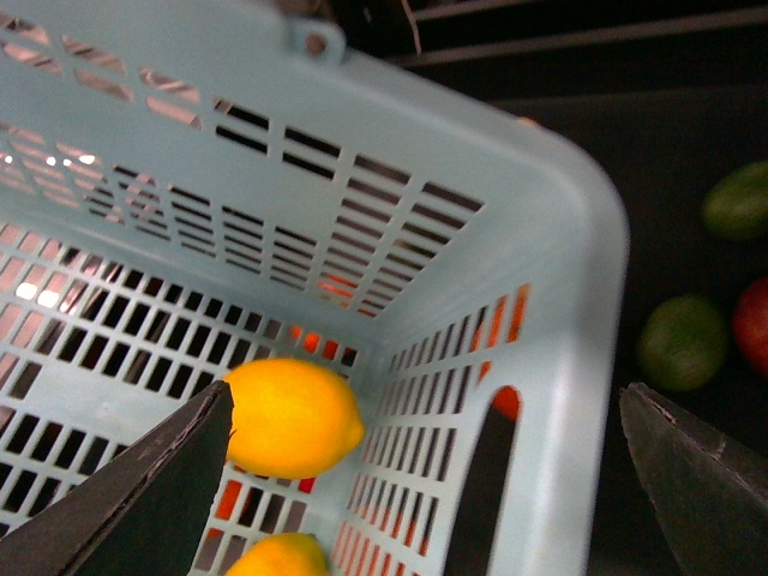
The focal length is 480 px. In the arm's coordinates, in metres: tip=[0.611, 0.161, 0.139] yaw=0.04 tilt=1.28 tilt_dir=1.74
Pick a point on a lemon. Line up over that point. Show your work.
Lemon: at (297, 423)
Spot straight below the gripper: (491, 508)
Gap right in the image ≈ -0.097 m
Gap up in the image ≈ 0.061 m
Image right, in the arm's axes = (cos(yaw), sin(yaw)) = (cos(0.04), sin(0.04)) = (0.999, 0.040)
Image up, in the arm's axes = (-sin(yaw), cos(yaw)) = (-0.040, 0.999)
Move = gap right × image right + gap up × image up = -0.097 × (0.999, 0.040) + 0.061 × (-0.040, 0.999) = (-0.099, 0.057) m
Target = tip + move = (0.611, 0.161) + (-0.099, 0.057) = (0.512, 0.218) m
Distance to move = √((-0.099)² + 0.057²) = 0.114 m
Lined up to begin with (within 0.02 m)? 0.114 ≥ 0.02, so no
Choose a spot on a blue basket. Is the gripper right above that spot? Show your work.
Blue basket: at (233, 191)
Spot straight below the gripper: (491, 508)
Gap right in the image ≈ -0.095 m
Gap up in the image ≈ 0.142 m
Image right, in the arm's axes = (cos(yaw), sin(yaw)) = (cos(0.04), sin(0.04)) = (0.999, 0.040)
Image up, in the arm's axes = (-sin(yaw), cos(yaw)) = (-0.040, 0.999)
Move = gap right × image right + gap up × image up = -0.095 × (0.999, 0.040) + 0.142 × (-0.040, 0.999) = (-0.101, 0.138) m
Target = tip + move = (0.611, 0.161) + (-0.101, 0.138) = (0.510, 0.299) m
Distance to move = √((-0.101)² + 0.138²) = 0.171 m
Lined up (within 0.02 m)? 0.171 ≥ 0.02, so no
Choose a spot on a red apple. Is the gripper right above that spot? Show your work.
Red apple: at (750, 317)
Spot straight below the gripper: (491, 508)
Gap right in the image ≈ 0.178 m
Gap up in the image ≈ 0.174 m
Image right, in the arm's axes = (cos(yaw), sin(yaw)) = (cos(0.04), sin(0.04)) = (0.999, 0.040)
Image up, in the arm's axes = (-sin(yaw), cos(yaw)) = (-0.040, 0.999)
Move = gap right × image right + gap up × image up = 0.178 × (0.999, 0.040) + 0.174 × (-0.040, 0.999) = (0.171, 0.181) m
Target = tip + move = (0.611, 0.161) + (0.171, 0.181) = (0.782, 0.342) m
Distance to move = √(0.171² + 0.181²) = 0.249 m
Lined up (within 0.02 m)? 0.249 ≥ 0.02, so no
